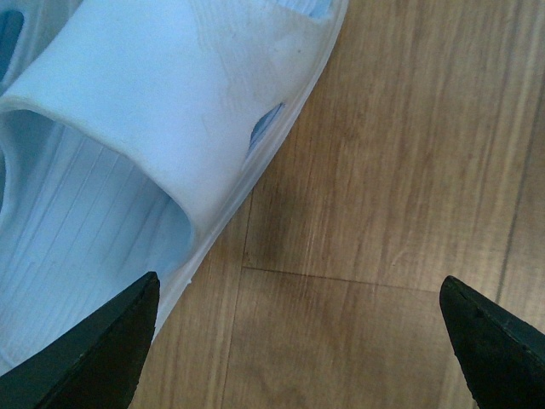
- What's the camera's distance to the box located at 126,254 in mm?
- not visible
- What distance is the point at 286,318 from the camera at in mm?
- about 190 millimeters
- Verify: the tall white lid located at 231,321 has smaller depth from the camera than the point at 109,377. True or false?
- not in view
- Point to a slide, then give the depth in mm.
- 153,110, 104 millimeters
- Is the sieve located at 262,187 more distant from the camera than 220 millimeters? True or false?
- no sieve in view
